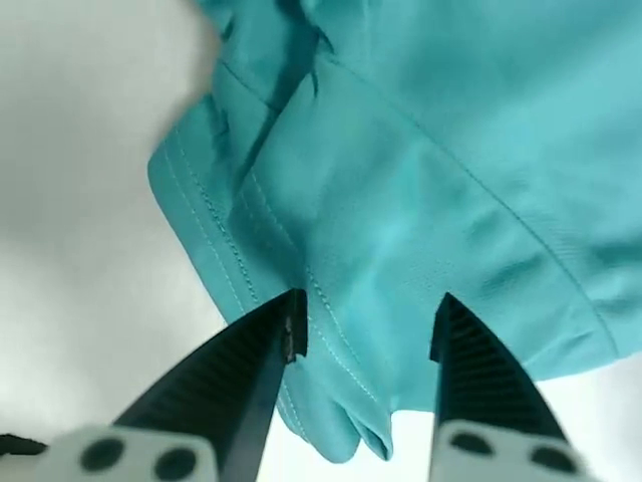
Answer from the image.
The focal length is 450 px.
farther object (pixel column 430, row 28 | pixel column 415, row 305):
pixel column 415, row 305
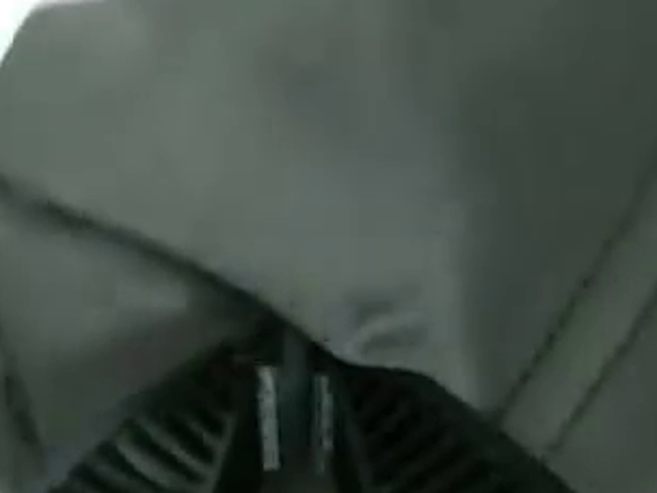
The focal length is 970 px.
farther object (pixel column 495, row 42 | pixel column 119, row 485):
pixel column 495, row 42
